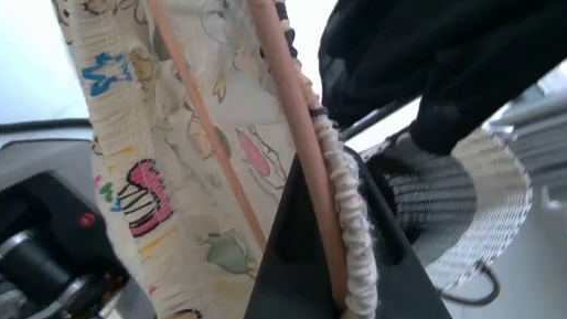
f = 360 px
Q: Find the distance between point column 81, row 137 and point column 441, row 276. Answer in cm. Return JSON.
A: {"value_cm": 97.1}
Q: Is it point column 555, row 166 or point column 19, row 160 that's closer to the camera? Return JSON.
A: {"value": "point column 19, row 160"}
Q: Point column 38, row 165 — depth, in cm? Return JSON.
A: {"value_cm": 70.9}
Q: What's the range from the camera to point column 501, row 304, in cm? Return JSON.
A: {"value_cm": 124.5}
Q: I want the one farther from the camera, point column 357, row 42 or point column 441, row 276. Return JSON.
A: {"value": "point column 441, row 276"}
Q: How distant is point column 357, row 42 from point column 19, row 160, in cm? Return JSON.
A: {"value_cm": 67.9}
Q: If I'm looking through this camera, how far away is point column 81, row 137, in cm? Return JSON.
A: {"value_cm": 89.9}
